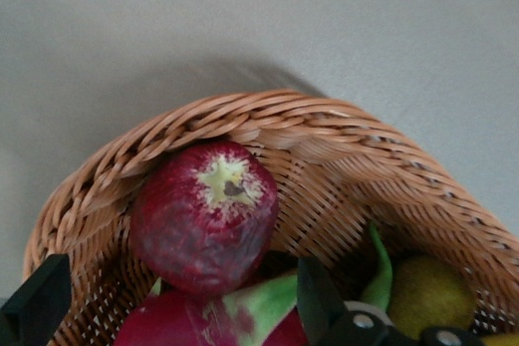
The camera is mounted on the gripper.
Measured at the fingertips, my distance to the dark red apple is 28 millimetres.
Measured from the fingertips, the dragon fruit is 38 millimetres away.
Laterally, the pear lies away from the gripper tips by 135 millimetres to the right.
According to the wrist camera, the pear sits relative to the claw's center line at 33 millimetres down.
